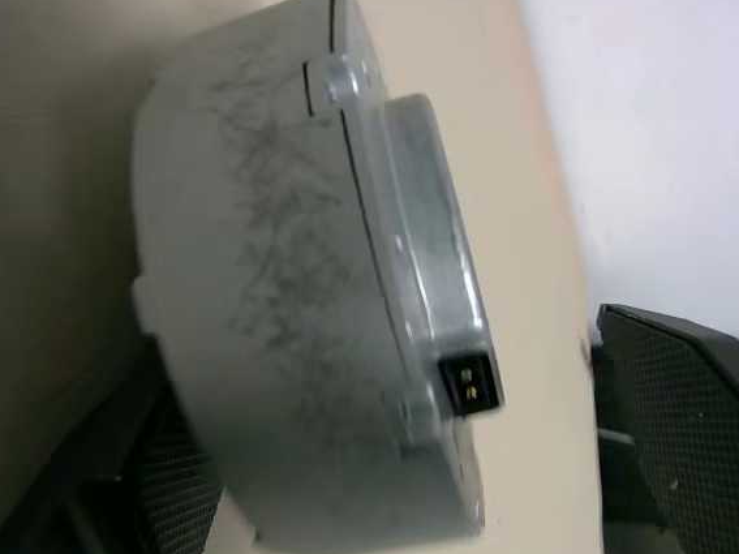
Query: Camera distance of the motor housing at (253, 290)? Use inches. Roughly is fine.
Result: approx. 2 inches
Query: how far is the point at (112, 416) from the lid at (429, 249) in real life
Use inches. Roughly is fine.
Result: approx. 2 inches
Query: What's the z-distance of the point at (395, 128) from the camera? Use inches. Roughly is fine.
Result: approx. 3 inches
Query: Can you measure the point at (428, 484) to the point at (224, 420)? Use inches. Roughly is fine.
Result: approx. 1 inch
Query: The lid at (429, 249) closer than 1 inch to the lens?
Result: nope
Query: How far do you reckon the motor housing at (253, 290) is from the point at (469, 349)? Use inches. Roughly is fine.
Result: approx. 1 inch
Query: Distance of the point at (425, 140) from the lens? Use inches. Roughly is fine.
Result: approx. 3 inches
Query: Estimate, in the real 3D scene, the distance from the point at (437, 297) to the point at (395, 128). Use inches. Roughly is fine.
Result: approx. 1 inch
